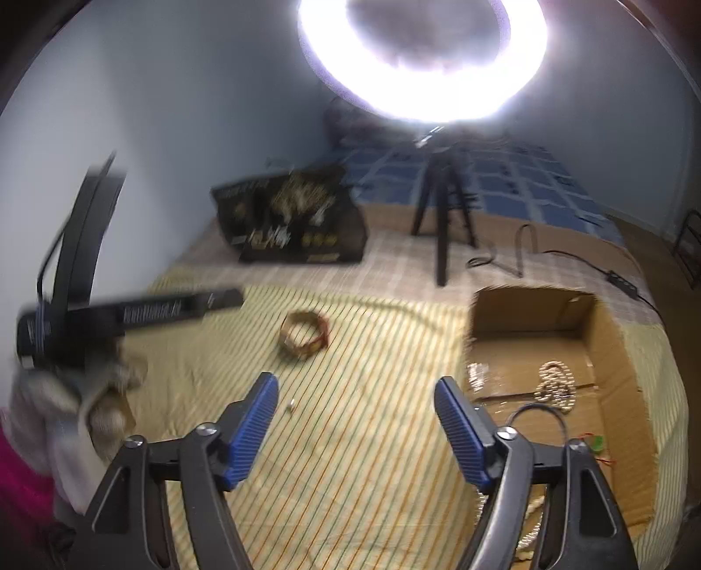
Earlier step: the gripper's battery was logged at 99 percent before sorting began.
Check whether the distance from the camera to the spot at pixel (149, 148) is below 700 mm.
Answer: yes
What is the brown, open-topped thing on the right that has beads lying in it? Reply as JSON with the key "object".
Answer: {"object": "cardboard box"}
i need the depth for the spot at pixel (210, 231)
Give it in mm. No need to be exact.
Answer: Relative to the camera, the spot at pixel (210, 231) sits at a depth of 572 mm.
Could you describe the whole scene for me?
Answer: A striped cloth covers the work surface, with a ring-shaped item near the middle and an open cardboard box holding strings of beads on the right. Behind it are a black bag-like item with light markings, a glowing light on a black tripod, and a blue patterned cloth. Dark gripper jaws with blue pads are in the foreground, and a gloved hand is by another black device on the left.
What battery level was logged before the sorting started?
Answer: 99 percent
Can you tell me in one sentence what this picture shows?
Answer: A gripper with blue pads reaches over a striped cloth that has a bangle-like ring on it, with an open cardboard box of jewellery to the right and a bright light behind.
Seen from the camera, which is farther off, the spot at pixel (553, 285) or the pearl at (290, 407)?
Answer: As for the spot at pixel (553, 285) and the pearl at (290, 407), the farther away is the spot at pixel (553, 285).
